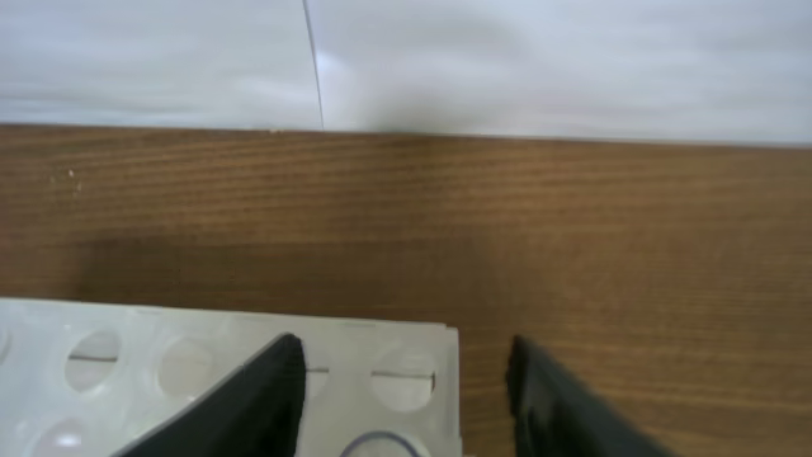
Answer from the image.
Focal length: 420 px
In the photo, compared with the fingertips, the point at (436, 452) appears lower.
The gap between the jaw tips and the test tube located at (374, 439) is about 1.2 inches.
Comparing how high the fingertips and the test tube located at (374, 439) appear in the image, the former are higher.
